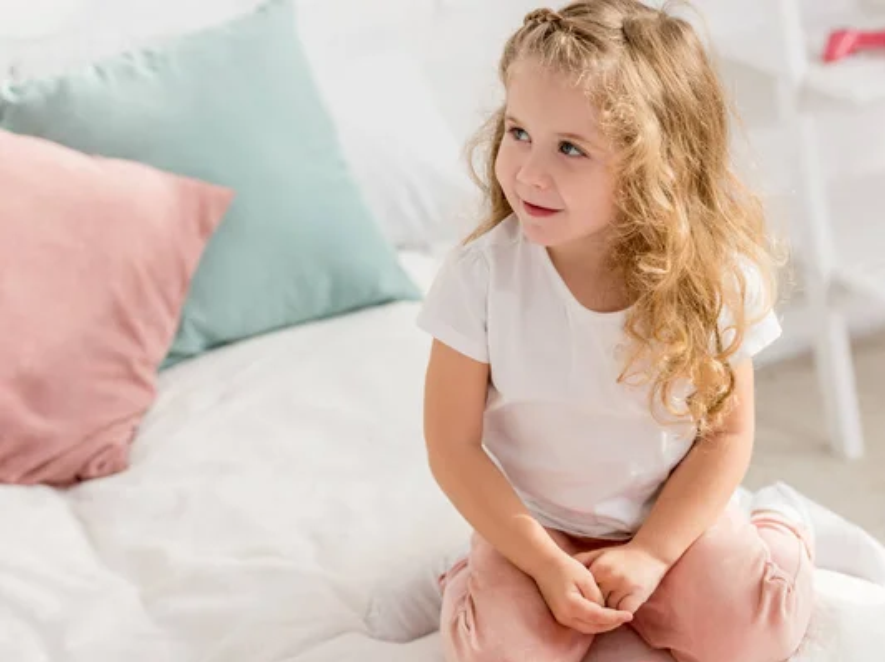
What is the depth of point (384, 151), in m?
2.490
